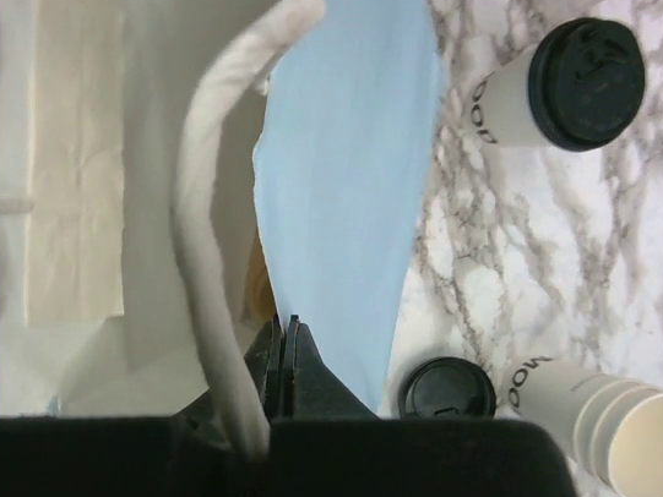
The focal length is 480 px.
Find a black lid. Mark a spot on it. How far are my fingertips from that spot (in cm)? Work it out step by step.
Where the fingertips would meet: at (287, 331), depth: about 14.9 cm
Black lid: at (449, 387), depth: about 45.4 cm
Forward = object depth - fingertip depth = 45.4 - 14.9 = 30.5 cm
Right of the fingertips: about 14.0 cm
Down from the fingertips: about 9.3 cm
Distance = sqrt(forward^2 + right^2 + down^2) = sqrt(30.5^2 + 14.0^2 + 9.3^2) = 34.8 cm
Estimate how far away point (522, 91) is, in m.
0.337
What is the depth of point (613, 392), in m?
0.367
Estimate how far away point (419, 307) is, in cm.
44.8
